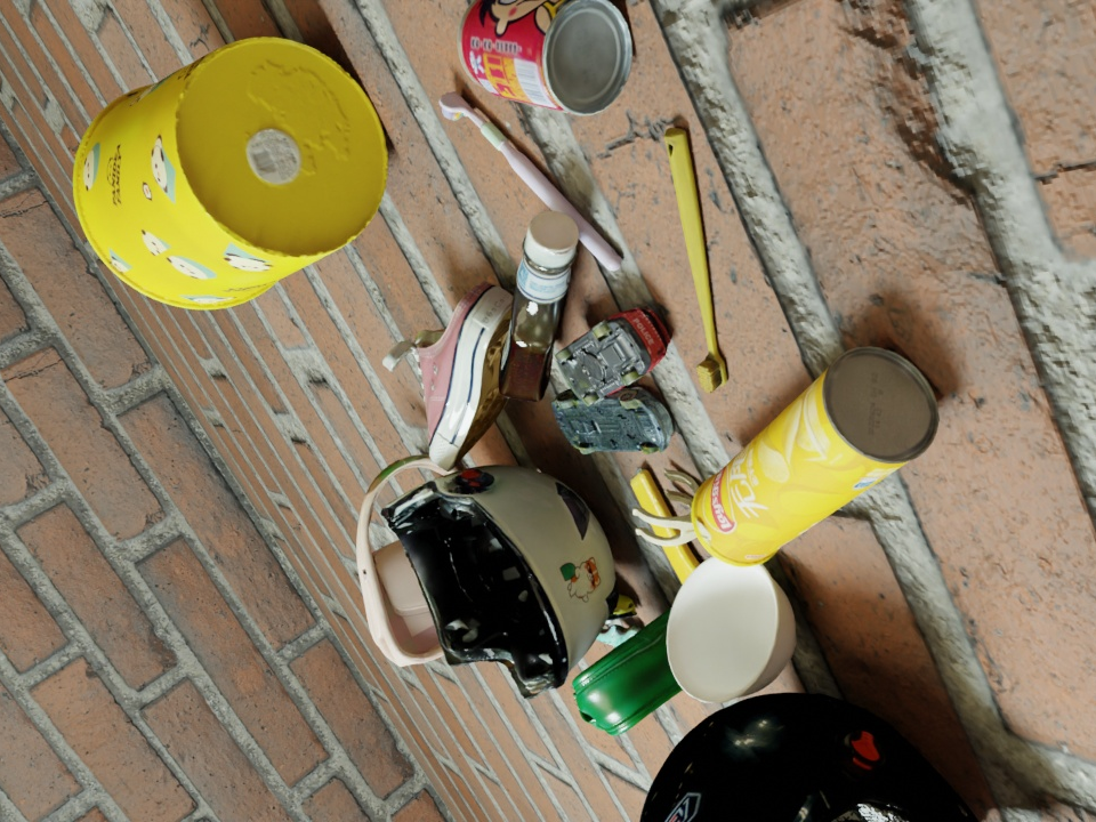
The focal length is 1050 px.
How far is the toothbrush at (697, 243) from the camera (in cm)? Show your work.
Edges: (677, 126), (715, 390)
Real size parallel to the image plane ≈ 17.1 cm
Apparent size = √((715 - 677)² + (390 - 126)²) = 267 px
Depth = focal length × real size / apparent size = 1050 × 17.1 / 267 = 67.2 cm
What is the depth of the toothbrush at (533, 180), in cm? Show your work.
Edges: (442, 95), (620, 264)
Real size parallel to the image plane ≈ 17.8 cm
Apparent size = √((620 - 442)² + (264 - 95)²) = 245 px
Depth = focal length × real size / apparent size = 1050 × 17.8 / 245 = 76.3 cm
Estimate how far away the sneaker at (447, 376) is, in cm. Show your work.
Edges: (498, 285), (444, 469)
Real size parallel to the image plane ≈ 17.6 cm
Apparent size = √((498 - 444)² + (469 - 285)²) = 192 px
Depth = focal length × real size / apparent size = 1050 × 17.6 / 192 = 96.2 cm
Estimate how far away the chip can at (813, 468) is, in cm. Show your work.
Edges: (713, 557), (917, 369)
Real size parallel to the image plane ≈ 17.4 cm
Apparent size = √((917 - 713)² + (557 - 369)²) = 277 px
Depth = focal length × real size / apparent size = 1050 × 17.4 / 277 = 66.0 cm
